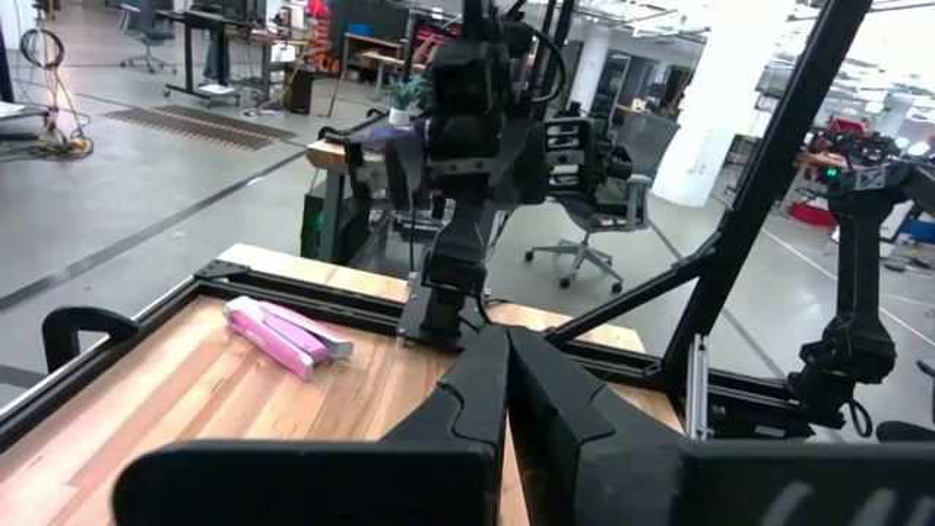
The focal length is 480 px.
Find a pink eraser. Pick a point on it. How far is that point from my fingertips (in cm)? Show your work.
Where the fingertips would meet: pixel (514, 349), depth ≈ 11.0 cm
Pink eraser: pixel (289, 345), depth ≈ 60.7 cm
Forward = object depth - fingertip depth = 60.7 - 11.0 = 49.7 cm
Right of the fingertips ≈ -24.2 cm
Down from the fingertips ≈ 8.3 cm
Straight-line distance = sqrt(forward^2 + right^2 + down^2) = sqrt(49.7^2 + (-24.2)^2 + 8.3^2) = 55.9 cm
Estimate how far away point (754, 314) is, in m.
3.314
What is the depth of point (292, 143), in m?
4.868
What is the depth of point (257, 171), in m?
3.917
